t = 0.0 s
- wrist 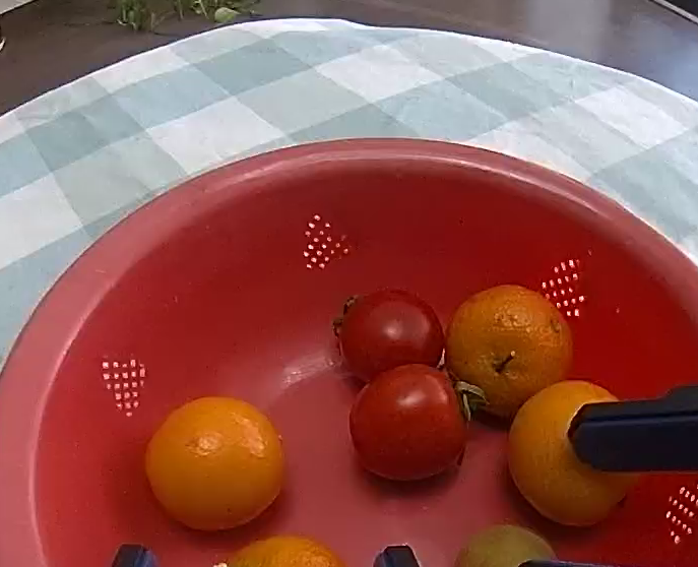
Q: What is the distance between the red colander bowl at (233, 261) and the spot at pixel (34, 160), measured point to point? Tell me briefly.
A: About 17.9 centimeters apart.
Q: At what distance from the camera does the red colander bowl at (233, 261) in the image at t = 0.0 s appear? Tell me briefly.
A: Its depth is about 18.7 centimeters.
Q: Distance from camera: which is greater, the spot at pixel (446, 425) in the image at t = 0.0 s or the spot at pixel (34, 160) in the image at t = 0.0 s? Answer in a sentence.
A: The spot at pixel (34, 160) in the image at t = 0.0 s lies farther out.
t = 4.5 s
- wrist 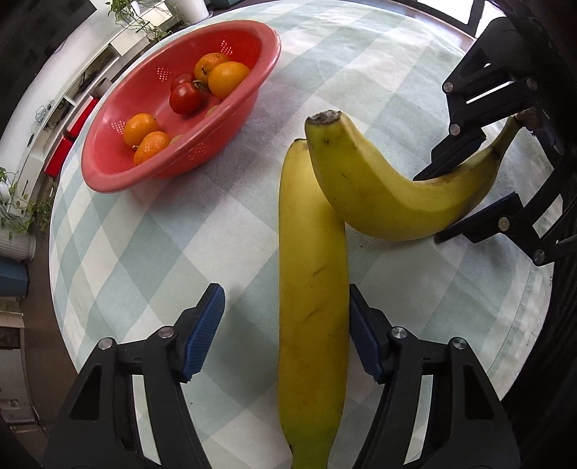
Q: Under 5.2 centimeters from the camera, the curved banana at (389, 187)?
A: No.
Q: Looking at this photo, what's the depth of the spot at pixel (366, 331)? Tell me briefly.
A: About 7.5 centimeters from the camera.
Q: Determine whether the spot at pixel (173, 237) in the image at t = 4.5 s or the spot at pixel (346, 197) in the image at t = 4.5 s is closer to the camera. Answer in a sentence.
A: The spot at pixel (346, 197) in the image at t = 4.5 s is closer to the camera.
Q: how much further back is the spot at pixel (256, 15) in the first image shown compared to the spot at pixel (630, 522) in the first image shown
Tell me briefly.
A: 142.5 centimeters behind.
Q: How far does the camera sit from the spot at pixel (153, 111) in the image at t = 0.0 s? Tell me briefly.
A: 32.4 centimeters, roughly.
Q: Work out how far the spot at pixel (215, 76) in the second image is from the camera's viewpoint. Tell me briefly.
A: 13.1 centimeters or so.
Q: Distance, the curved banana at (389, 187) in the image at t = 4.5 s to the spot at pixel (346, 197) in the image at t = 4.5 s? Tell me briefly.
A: My estimate is 1.6 centimeters.
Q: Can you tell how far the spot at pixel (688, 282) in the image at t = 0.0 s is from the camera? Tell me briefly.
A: 16.0 centimeters.
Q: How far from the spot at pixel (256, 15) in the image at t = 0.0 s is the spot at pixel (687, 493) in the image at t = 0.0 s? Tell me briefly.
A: Close to 166.5 centimeters.
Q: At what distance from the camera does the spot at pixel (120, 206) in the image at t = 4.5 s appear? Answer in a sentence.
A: The spot at pixel (120, 206) in the image at t = 4.5 s sits about 15.9 centimeters away.
